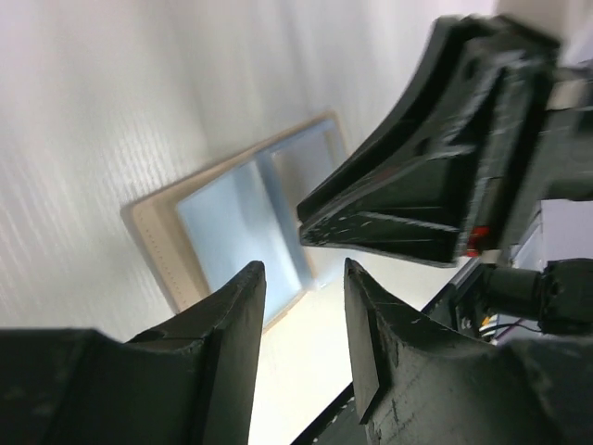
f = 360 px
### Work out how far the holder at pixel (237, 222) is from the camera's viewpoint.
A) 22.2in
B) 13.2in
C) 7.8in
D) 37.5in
C)

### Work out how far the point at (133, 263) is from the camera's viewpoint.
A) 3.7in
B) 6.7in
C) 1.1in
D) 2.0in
B)

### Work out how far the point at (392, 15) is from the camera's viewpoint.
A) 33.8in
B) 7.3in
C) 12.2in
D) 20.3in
C)

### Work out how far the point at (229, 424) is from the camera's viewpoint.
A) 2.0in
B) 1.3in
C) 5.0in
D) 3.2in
D)

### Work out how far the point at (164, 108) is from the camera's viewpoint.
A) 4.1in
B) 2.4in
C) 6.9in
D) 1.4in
C)

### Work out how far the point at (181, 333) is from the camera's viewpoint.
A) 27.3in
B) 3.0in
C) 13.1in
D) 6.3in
B)

